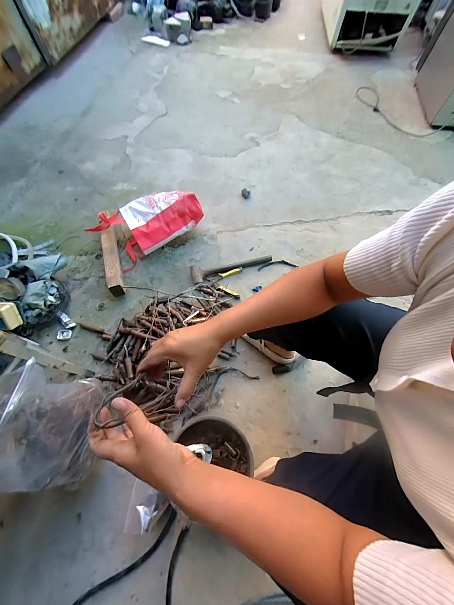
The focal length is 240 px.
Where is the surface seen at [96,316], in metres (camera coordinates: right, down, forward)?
(-0.507, 0.054, 0.940)

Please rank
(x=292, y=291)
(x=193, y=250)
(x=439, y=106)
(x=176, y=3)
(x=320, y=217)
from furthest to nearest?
(x=176, y=3), (x=439, y=106), (x=320, y=217), (x=193, y=250), (x=292, y=291)

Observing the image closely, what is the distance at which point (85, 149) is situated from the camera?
1.342 metres

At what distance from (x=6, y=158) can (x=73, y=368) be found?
4.088 feet

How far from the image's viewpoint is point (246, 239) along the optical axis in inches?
44.60

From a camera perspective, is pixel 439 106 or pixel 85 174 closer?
pixel 85 174

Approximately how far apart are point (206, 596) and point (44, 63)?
98.32 inches

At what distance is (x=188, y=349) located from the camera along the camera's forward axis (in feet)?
1.190

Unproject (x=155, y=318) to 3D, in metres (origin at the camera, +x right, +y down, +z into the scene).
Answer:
(-0.253, 0.057, 0.850)

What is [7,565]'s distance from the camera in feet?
2.104

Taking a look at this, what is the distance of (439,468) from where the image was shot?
0.661 ft

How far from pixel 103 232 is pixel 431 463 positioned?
118.3 centimetres

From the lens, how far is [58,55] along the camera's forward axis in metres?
1.406

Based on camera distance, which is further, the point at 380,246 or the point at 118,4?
the point at 118,4

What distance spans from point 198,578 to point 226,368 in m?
0.537

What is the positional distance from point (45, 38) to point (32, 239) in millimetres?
1188

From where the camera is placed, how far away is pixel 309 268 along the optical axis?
39.2 cm

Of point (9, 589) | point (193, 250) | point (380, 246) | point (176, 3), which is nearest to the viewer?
point (380, 246)

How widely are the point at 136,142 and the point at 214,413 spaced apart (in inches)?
58.34

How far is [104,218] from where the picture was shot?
3.261 ft

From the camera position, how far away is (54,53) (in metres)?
1.384

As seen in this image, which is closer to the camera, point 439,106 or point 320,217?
point 320,217

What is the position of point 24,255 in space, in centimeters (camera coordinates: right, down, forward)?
(-88.9, -20.9, 105.5)
